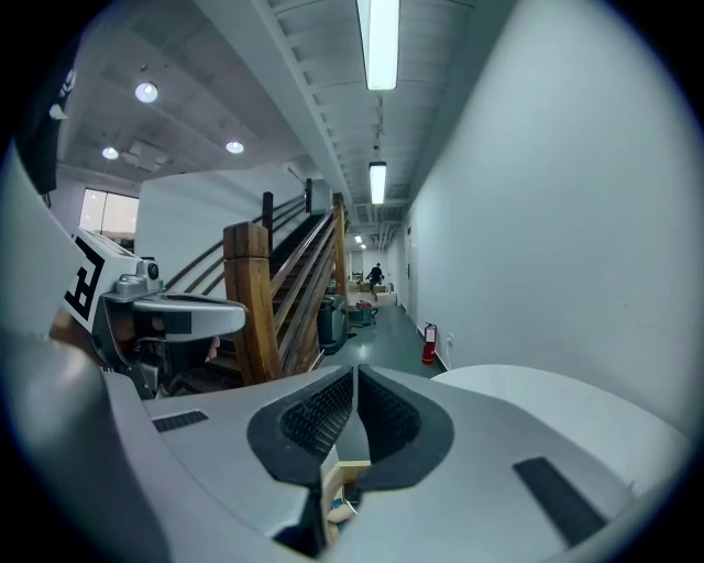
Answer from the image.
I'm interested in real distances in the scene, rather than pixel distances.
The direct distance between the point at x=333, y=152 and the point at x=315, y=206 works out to 3.60 m.
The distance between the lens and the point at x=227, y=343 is 1.44 m.
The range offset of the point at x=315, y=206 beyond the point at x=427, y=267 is 2.91 m.
